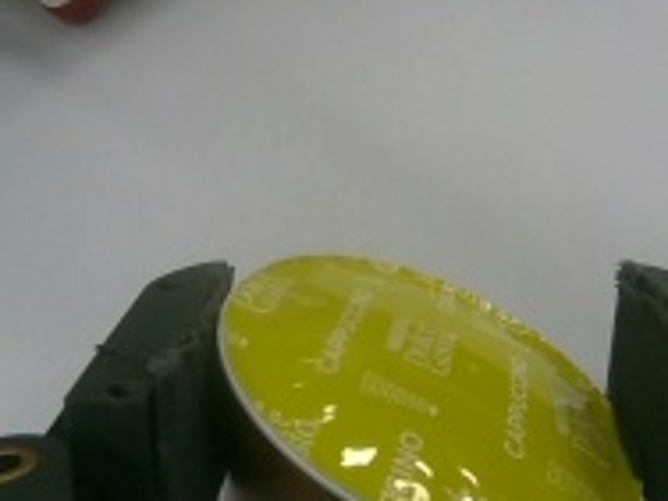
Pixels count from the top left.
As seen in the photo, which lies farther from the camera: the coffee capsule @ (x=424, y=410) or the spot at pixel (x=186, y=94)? The spot at pixel (x=186, y=94) is further away.
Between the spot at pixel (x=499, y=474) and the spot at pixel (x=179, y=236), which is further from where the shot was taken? The spot at pixel (x=179, y=236), I'd say.
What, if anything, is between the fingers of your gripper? A capsule with a yellow-green foil lid is between my gripper's fingers.
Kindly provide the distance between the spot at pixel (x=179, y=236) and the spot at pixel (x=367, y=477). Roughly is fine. Estimated: 106 mm.
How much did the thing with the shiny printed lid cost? Can't tell from the photo
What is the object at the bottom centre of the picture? A coffee capsule with a yellow-green lid
